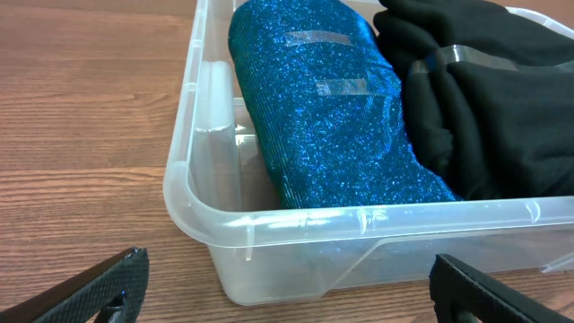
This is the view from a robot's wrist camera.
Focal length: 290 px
### Which sits further from the lens, the surface at (x=187, y=18) or the surface at (x=538, y=27)?
the surface at (x=187, y=18)

### Is the distance from the camera to the surface at (x=495, y=287) greater than the distance to the surface at (x=392, y=80)?
no

### So how far away from us is the surface at (x=311, y=73) in this picture? Round it.
20cm

### Distance from camera to the surface at (x=377, y=114): does it exceed 10cm?
yes

### Report the depth value at the surface at (x=82, y=250). Round it.
22cm

### Length of the straight line joining the surface at (x=538, y=27) and the surface at (x=495, y=287)? Round it.
25cm

